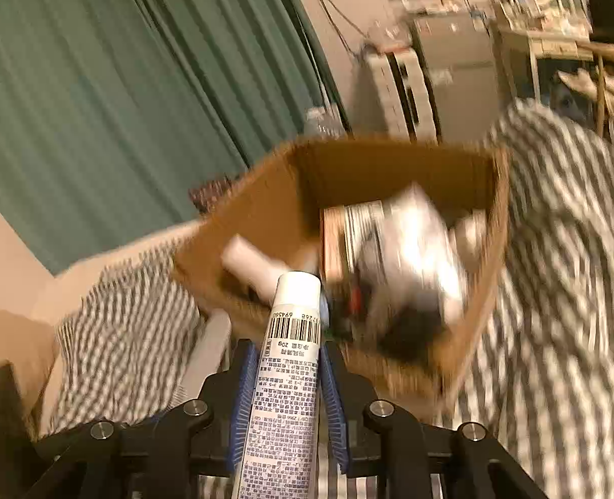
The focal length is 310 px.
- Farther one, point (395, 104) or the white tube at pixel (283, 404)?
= point (395, 104)
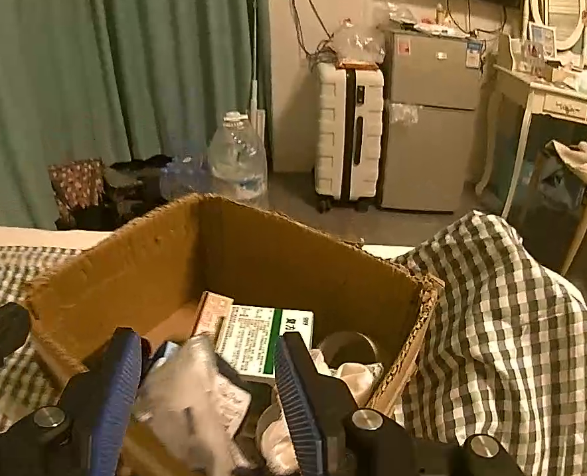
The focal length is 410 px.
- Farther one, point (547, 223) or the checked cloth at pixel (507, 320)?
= point (547, 223)
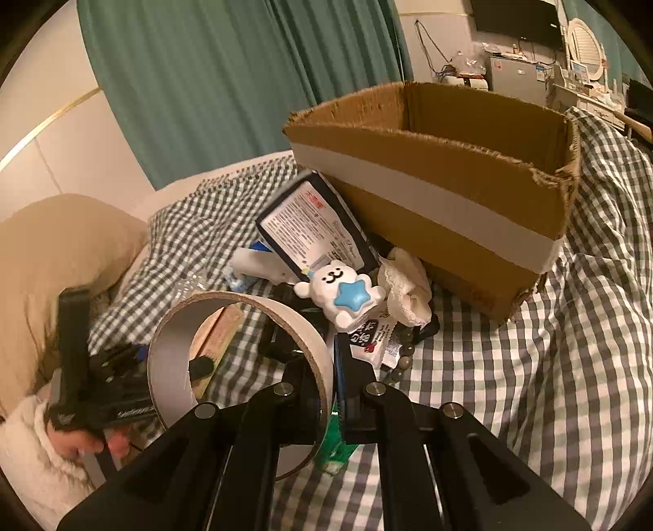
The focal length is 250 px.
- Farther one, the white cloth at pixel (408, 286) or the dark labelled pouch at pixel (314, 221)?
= dark labelled pouch
